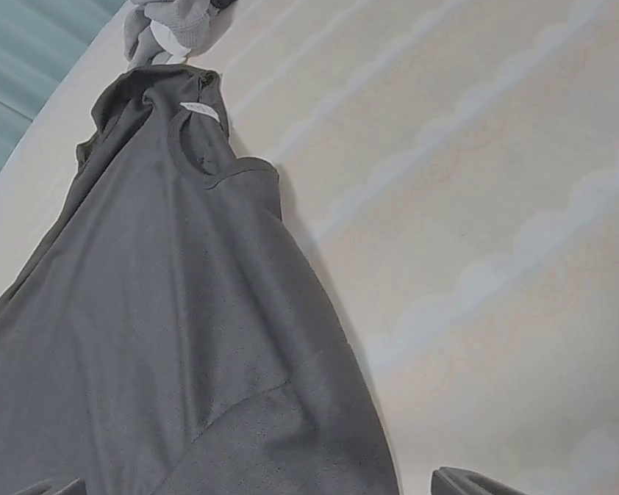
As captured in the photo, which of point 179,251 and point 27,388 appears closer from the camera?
point 179,251

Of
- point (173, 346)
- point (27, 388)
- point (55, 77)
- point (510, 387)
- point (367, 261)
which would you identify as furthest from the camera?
point (55, 77)

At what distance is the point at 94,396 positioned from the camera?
246mm

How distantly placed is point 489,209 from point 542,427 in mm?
89

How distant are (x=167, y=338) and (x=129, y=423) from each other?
0.207 feet

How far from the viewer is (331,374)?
0.16m

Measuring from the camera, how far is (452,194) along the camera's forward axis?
172mm

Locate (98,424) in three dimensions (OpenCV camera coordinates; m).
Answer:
(-0.151, 0.127, 0.230)

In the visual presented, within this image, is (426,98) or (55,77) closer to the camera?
(426,98)

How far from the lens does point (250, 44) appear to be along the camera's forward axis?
1.134ft

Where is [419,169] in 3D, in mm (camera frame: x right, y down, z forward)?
(55, -39, 187)

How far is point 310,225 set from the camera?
21.0cm

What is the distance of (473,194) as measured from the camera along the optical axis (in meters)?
0.17

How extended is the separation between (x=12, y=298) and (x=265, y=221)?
1.556 ft

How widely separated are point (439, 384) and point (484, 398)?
0.060 ft

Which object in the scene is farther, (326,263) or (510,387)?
(326,263)

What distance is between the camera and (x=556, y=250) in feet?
0.45

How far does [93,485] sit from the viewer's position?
0.676ft

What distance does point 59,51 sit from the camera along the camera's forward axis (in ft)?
4.19

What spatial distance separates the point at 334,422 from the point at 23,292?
1.572 feet

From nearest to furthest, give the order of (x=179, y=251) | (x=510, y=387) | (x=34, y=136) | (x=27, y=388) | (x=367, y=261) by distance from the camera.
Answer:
1. (x=510, y=387)
2. (x=367, y=261)
3. (x=179, y=251)
4. (x=27, y=388)
5. (x=34, y=136)

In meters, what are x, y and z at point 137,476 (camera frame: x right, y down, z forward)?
(-0.101, 0.137, 0.188)

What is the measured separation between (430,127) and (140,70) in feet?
1.09
